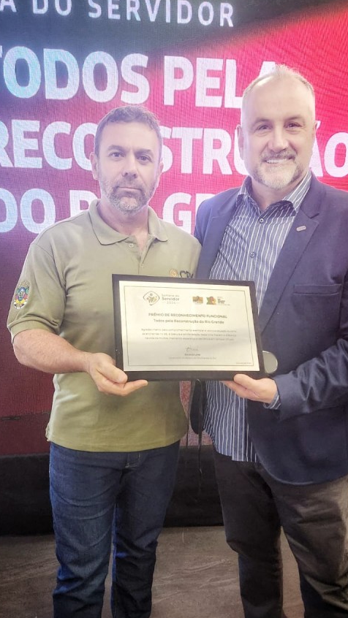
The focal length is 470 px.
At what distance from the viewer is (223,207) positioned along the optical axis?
173cm

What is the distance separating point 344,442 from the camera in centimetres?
145

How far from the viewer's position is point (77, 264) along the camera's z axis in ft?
4.88

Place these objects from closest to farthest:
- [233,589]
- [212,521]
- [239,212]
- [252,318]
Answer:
[252,318] → [239,212] → [233,589] → [212,521]

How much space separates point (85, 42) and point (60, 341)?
1629 millimetres

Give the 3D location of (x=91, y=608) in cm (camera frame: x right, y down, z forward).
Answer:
(-26, 94, 152)

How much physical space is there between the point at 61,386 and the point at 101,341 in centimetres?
22

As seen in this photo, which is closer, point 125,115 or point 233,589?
point 125,115

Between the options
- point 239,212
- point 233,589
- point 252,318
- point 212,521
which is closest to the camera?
point 252,318

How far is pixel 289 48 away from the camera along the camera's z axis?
7.73 feet

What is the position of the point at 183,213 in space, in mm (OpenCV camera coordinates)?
(48, -506, 2463)

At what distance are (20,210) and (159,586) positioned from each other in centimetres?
192

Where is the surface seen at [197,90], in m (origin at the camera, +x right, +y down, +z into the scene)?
(0.12, -1.11, 2.35)

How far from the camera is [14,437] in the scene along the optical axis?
2543 millimetres

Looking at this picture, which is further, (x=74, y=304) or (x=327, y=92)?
(x=327, y=92)

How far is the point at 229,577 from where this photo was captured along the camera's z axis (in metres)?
2.31

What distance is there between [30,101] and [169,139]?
2.30 feet

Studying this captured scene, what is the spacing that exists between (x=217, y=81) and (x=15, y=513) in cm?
251

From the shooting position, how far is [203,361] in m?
1.35

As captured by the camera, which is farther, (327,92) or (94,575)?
(327,92)

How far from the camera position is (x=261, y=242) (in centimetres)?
154

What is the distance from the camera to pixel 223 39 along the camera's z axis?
2316mm

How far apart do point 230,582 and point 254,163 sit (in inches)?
75.7
